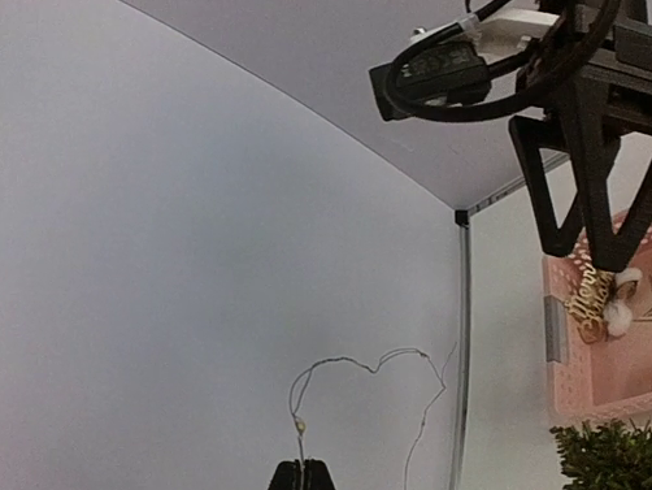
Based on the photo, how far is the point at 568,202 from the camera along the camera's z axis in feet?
1.95

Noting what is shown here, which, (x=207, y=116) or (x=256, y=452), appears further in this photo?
(x=207, y=116)

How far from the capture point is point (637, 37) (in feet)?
0.42

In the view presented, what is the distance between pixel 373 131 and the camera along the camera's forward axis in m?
0.72

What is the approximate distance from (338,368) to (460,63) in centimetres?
42.3

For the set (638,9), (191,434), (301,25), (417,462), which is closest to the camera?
(638,9)

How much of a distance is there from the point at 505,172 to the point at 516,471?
19.56 inches

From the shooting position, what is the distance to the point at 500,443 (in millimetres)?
504

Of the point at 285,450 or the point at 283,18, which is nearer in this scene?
the point at 285,450

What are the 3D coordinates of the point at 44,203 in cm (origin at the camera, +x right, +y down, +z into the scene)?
(-28.9, -4.4, 39.1)

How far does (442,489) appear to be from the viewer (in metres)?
0.54

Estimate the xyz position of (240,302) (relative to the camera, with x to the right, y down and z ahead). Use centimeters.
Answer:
(-9.5, 6.4, 48.7)

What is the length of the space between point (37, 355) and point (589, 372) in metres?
0.59

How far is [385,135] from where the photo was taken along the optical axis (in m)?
0.72

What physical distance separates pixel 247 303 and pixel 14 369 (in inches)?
10.31

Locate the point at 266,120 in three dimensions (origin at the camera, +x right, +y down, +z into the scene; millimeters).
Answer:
(-87, -185, 635)

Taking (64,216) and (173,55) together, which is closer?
(64,216)

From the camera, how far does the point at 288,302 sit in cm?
52.7

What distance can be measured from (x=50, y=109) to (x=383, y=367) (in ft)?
1.74

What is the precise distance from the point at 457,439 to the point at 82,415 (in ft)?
1.61

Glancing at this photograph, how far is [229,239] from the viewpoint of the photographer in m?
0.51

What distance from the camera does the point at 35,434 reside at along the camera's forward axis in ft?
1.00

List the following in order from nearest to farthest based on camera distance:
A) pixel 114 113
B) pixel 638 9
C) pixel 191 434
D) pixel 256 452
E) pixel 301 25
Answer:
pixel 638 9 < pixel 191 434 < pixel 256 452 < pixel 114 113 < pixel 301 25
